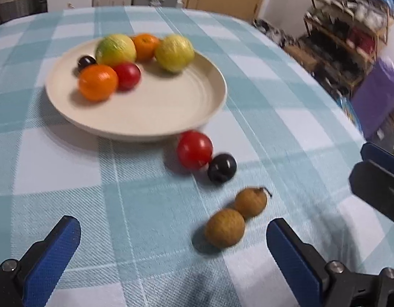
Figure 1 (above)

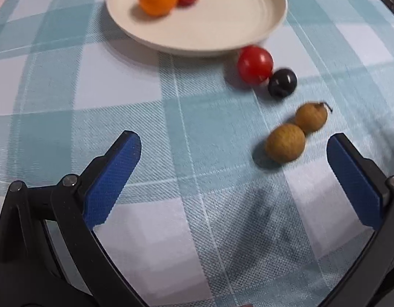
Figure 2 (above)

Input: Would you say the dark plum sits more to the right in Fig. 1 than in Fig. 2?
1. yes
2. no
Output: 2
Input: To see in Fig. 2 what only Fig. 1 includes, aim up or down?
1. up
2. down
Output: 1
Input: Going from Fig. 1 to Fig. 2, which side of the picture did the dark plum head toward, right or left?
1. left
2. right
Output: 2
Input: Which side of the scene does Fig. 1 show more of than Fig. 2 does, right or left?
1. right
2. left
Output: 1
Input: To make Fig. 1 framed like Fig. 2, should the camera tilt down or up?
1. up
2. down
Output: 2
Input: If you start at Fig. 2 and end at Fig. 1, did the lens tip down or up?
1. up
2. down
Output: 1
